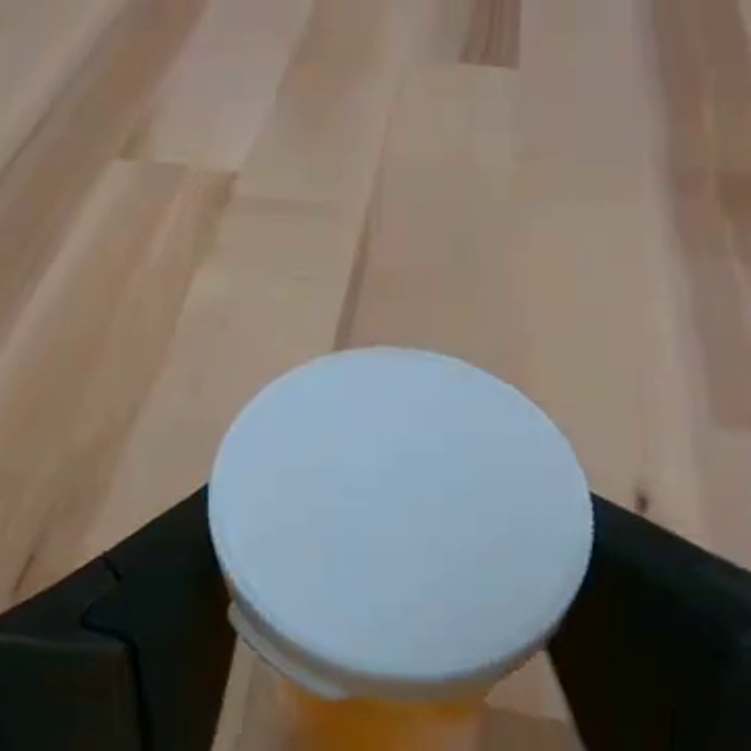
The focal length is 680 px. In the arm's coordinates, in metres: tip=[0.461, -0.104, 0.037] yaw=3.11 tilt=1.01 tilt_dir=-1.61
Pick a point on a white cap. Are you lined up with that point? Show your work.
White cap: at (399, 497)
Where the gripper would land if lowered straight down: (378, 499)
Error right in the picture ≈ -0.001 m
Error up in the picture ≈ -0.014 m
Picture right, in the arm's axes = (cos(yaw), sin(yaw)) = (cos(3.11), sin(3.11)) = (-1.000, 0.032)
Picture up, in the arm's axes = (-sin(yaw), cos(yaw)) = (-0.032, -1.000)
Move = error right × picture right + error up × picture up = -0.001 × (-1.000, 0.032) + (-0.014) × (-0.032, -1.000) = (0.001, 0.014) m
Goal = tip + move = (0.461, -0.104) + (0.001, 0.014) = (0.462, -0.090) m
Length of the move = √(0.001² + 0.014²) = 0.014 m
Lined up (within 0.02 m)? 0.014 < 0.02, so yes
